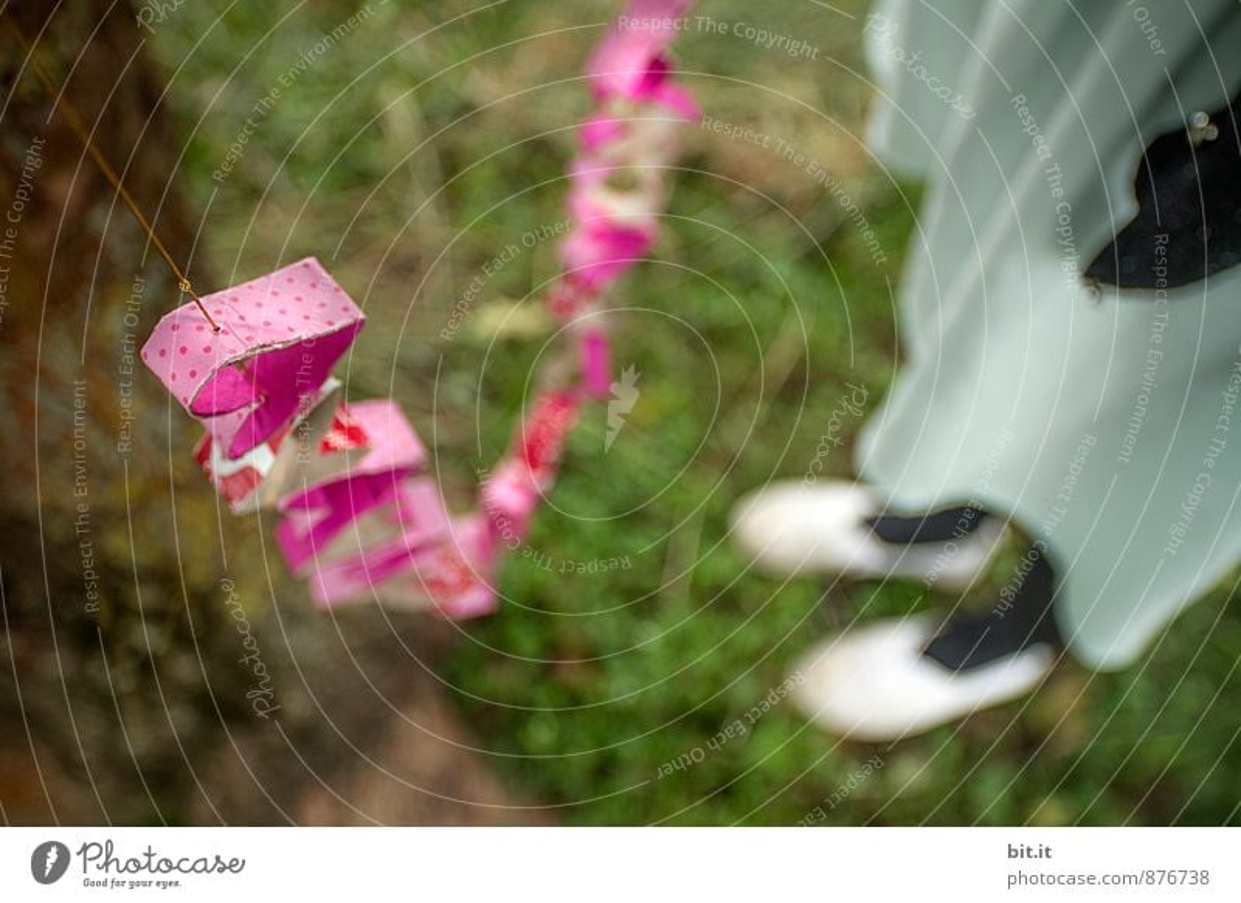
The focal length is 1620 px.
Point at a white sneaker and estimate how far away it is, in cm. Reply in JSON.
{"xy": [850, 539], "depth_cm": 143.6}
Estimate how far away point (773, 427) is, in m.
1.477
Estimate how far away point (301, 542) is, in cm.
128.1
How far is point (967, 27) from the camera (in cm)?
121.9
